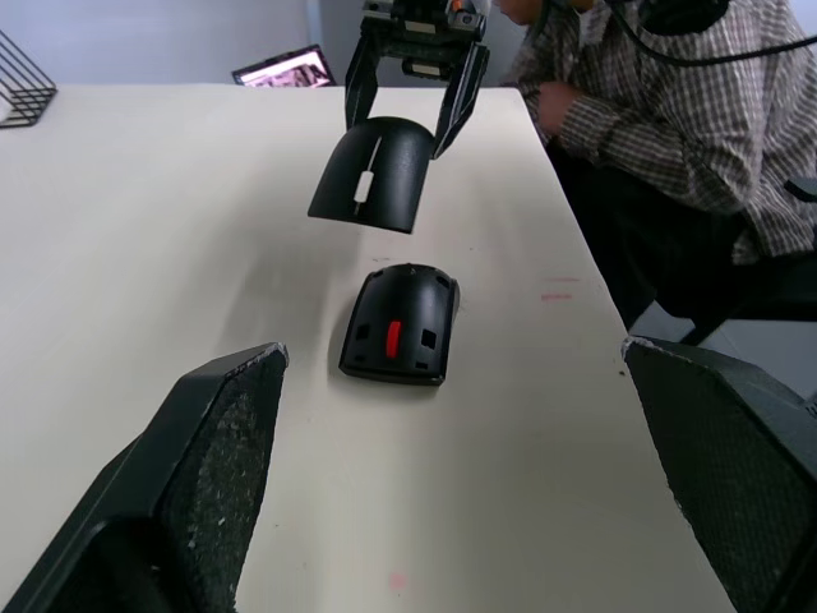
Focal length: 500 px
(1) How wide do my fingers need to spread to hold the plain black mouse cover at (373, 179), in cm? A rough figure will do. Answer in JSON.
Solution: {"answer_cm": 5}
